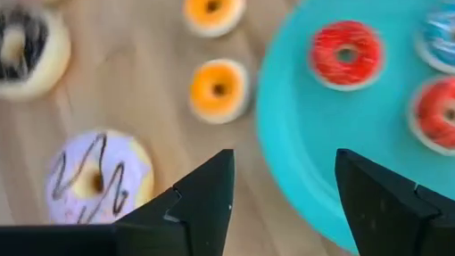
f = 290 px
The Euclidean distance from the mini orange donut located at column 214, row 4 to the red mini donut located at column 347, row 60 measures 0.11 m.
